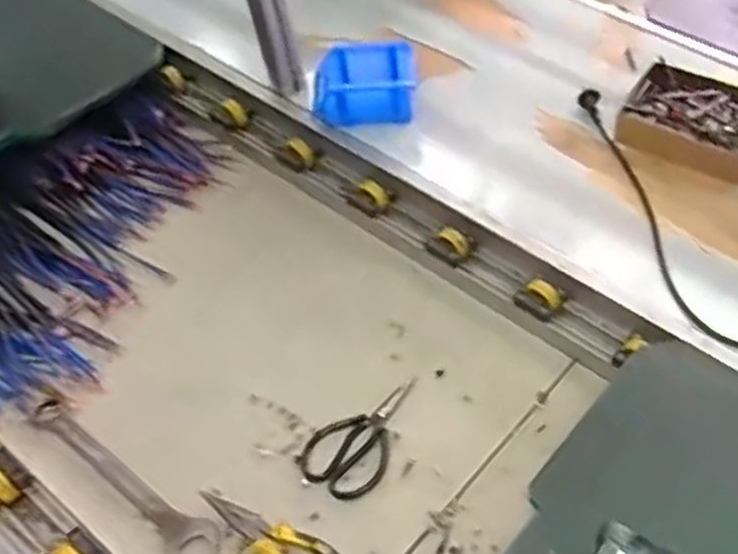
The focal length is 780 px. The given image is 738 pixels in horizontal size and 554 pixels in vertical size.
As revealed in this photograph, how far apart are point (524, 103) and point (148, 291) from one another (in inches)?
27.89

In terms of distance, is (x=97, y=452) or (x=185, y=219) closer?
(x=97, y=452)

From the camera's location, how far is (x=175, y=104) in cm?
131.5

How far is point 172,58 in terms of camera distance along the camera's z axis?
1.372m

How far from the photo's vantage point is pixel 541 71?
1365 millimetres

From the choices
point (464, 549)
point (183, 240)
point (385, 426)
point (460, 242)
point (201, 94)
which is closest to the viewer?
point (464, 549)

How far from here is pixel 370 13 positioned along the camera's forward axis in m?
1.411

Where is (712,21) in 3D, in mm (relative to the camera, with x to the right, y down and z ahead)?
(592, -440, 1260)

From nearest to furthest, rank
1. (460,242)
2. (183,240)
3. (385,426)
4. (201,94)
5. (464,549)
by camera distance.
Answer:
(464,549)
(385,426)
(460,242)
(183,240)
(201,94)

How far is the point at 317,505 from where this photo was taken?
2.854 feet

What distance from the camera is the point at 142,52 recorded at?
1342 millimetres

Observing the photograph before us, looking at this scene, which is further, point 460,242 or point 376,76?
point 376,76

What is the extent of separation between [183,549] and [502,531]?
0.334m

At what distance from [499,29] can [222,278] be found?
66.1 centimetres

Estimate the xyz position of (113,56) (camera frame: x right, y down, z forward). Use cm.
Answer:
(-37.7, -33.8, 131.3)

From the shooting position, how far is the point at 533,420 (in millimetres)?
892

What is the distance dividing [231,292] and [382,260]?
20.7cm

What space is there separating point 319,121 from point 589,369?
1.738ft

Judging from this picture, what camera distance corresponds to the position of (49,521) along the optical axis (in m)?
0.885

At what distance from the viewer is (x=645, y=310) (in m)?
0.877

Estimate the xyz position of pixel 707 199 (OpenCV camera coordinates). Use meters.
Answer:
(0.465, -0.106, 0.999)

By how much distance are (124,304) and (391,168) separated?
394 mm
